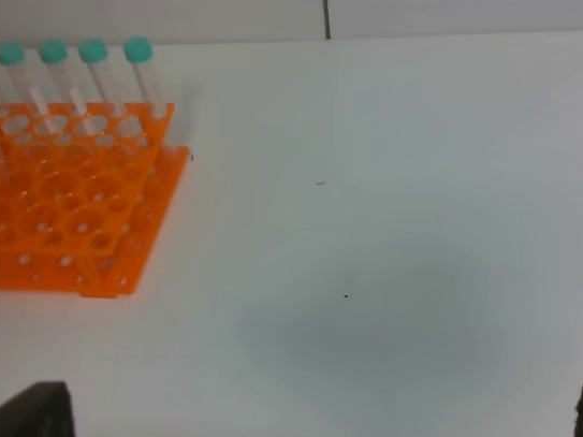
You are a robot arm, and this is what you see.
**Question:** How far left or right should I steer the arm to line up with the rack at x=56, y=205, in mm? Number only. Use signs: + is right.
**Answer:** -189

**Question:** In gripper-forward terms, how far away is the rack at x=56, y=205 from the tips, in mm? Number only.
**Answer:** 377

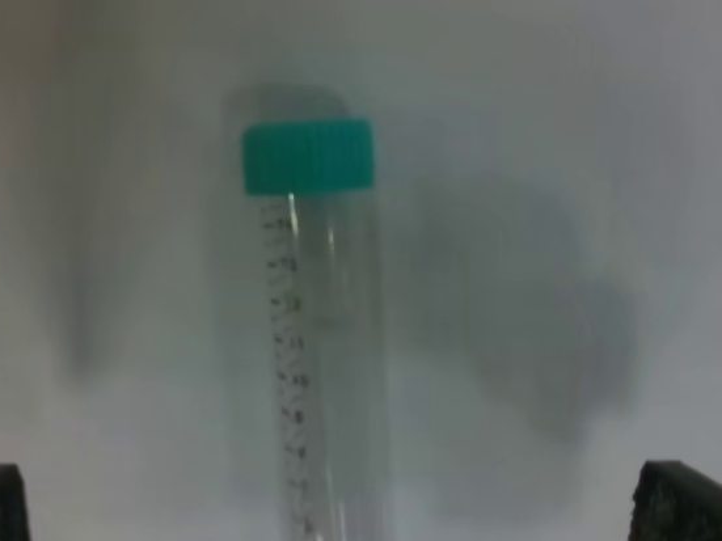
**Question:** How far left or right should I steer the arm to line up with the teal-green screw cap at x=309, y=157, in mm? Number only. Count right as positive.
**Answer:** -3

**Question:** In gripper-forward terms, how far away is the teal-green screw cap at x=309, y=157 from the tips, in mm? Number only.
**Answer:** 43

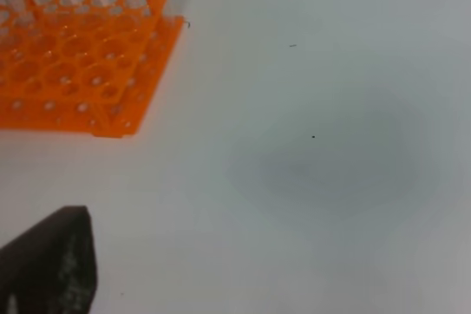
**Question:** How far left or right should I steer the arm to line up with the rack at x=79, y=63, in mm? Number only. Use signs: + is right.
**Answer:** -189

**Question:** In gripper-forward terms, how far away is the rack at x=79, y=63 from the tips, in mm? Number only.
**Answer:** 379

